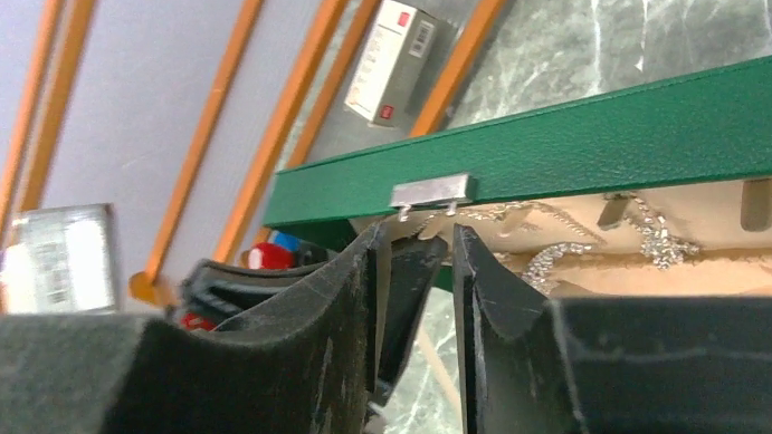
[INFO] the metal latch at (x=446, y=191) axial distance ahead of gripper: 1.2 centimetres.
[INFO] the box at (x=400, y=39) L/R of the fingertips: Left.
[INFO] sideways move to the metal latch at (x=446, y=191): Right 0.8 centimetres.
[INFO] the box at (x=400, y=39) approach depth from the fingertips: 29.9 centimetres.
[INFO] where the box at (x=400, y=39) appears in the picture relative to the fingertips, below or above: Above.
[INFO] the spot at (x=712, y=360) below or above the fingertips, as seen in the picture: Below.
